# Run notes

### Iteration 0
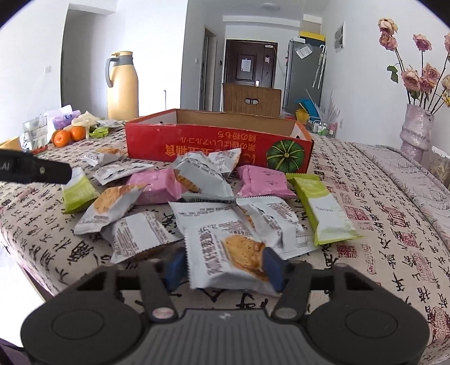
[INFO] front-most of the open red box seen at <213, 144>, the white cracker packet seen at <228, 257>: the white cracker packet
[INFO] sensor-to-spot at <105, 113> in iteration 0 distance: 2.97 meters

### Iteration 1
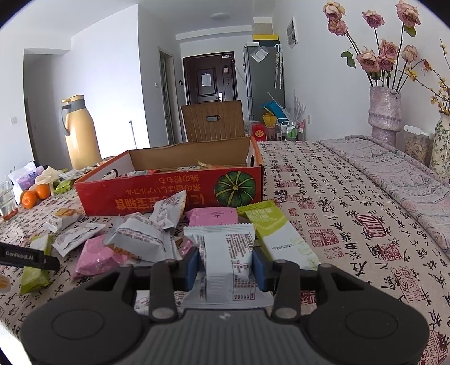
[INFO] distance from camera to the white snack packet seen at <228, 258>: 0.12 meters

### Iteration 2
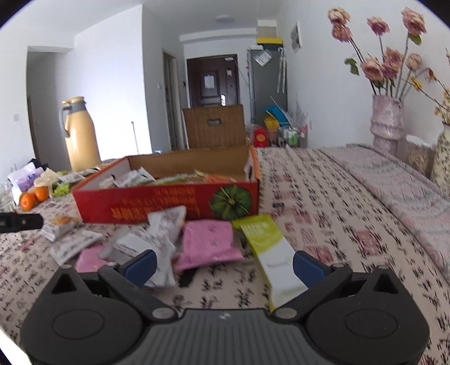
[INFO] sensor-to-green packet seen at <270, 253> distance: 0.22 meters

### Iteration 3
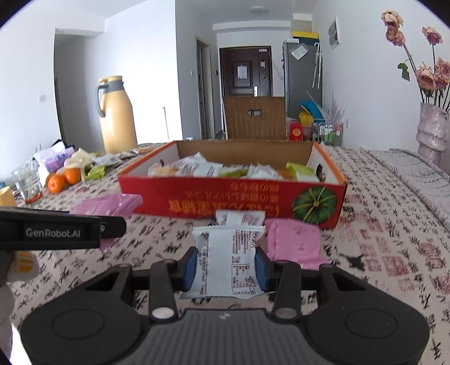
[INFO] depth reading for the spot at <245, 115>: 1.20 meters

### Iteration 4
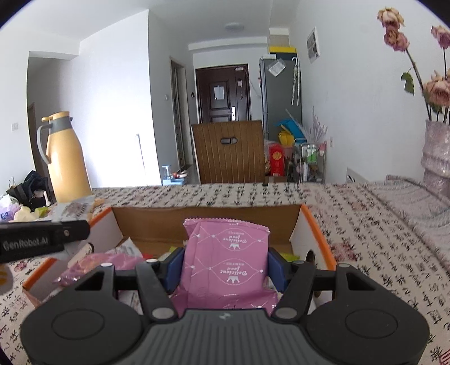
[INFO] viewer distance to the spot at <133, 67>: 2.19 meters
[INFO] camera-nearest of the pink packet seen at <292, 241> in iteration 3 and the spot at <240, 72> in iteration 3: the pink packet seen at <292, 241> in iteration 3
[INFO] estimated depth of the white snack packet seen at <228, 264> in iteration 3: 0.13 meters
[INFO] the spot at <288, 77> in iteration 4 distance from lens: 2.46 meters
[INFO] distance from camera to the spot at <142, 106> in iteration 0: 2.80 meters
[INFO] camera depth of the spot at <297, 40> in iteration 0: 2.26 meters
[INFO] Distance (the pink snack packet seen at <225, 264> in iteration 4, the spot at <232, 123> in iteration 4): 1.10 meters
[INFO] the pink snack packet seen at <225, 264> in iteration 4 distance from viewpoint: 0.13 meters
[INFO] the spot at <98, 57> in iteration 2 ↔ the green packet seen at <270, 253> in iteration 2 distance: 3.58 meters
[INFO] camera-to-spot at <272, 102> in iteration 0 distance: 1.24 meters
